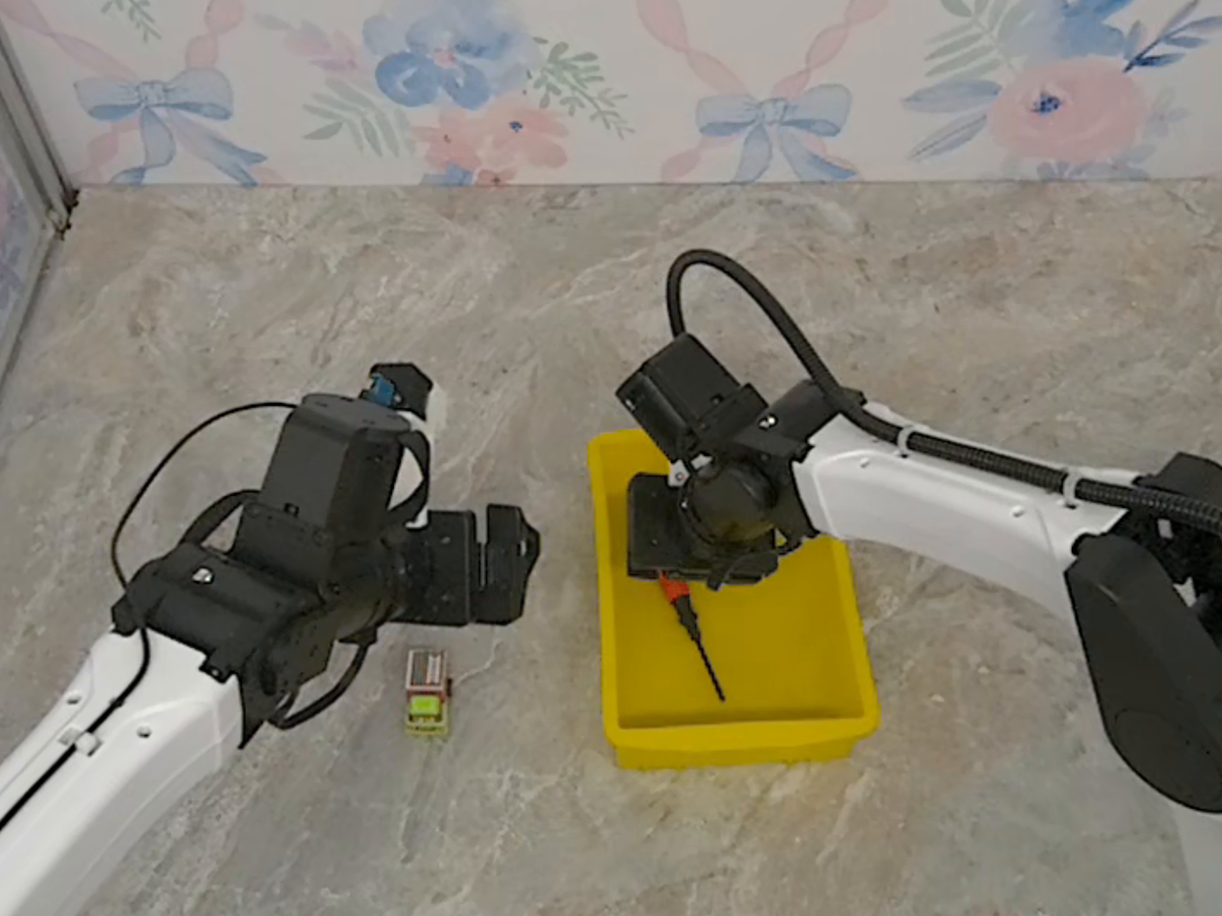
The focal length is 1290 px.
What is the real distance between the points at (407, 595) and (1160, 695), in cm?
38.1
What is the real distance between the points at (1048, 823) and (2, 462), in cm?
83.7
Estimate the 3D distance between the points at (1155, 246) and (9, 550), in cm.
101.7
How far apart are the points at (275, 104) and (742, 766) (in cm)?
70.7
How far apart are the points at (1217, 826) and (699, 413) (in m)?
0.338
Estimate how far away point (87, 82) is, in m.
1.165
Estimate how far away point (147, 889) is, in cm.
84.0
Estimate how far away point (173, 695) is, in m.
0.530
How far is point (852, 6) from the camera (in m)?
1.103
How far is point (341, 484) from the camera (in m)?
0.621
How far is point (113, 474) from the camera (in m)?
1.034
